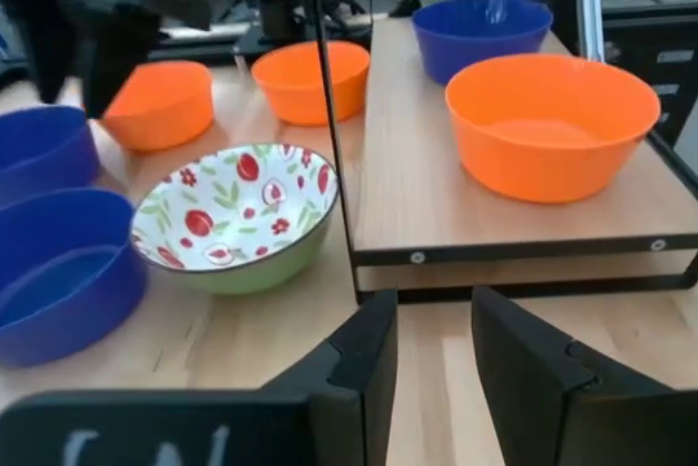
Q1. Toward the patterned bowl at (230,221), does the orange bowl at (555,114) need to move up or down in the image?
A1. down

Q2. Which lateral direction should the blue bowl at (63,269) be displaced in so that it is horizontally centred in the frame, the camera remaining stationary?
A2. right

Q3. Is the robot hand farther left than the patterned bowl at (230,221)? Return a boolean.
A3. False

Q4. The orange bowl at (555,114) stays where it is. Does the blue bowl at (63,269) need to be moved left or right to reach it?
A4. right

Q5. To get the blue bowl at (63,269) to the orange bowl at (555,114), which way does it have to go in the frame: down or up?
A5. up

Q6. Quick check: if the gripper pushes 4 inches straight ahead, do the fingertips stop short of the orange bowl at (555,114)? Return a boolean.
A6. True

